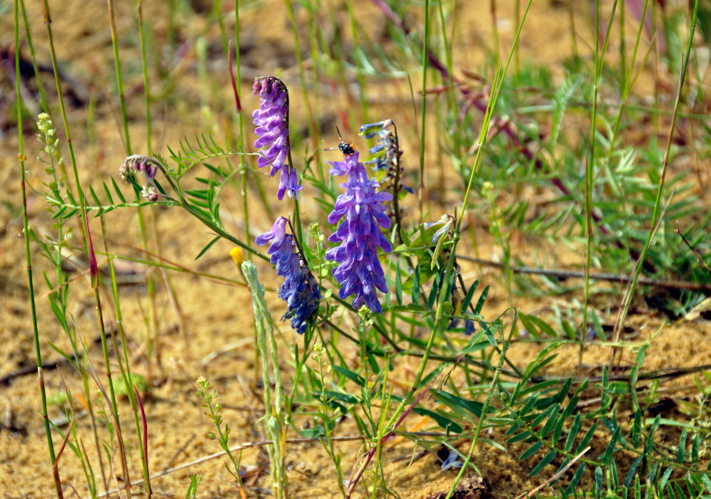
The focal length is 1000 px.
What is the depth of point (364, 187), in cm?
32.7
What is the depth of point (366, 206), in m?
0.33
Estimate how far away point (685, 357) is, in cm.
42.8
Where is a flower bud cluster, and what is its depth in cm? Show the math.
Location: (274, 133)
Opposite edges: (264, 76), (283, 197)
Span in pixels = √((283 - 264)² + (197 - 76)²) = 122 px
Real span ≈ 4.2 cm
Distance = focal length × real span / span in pixels = 1000 × 4.2 / 122 = 34.4 cm
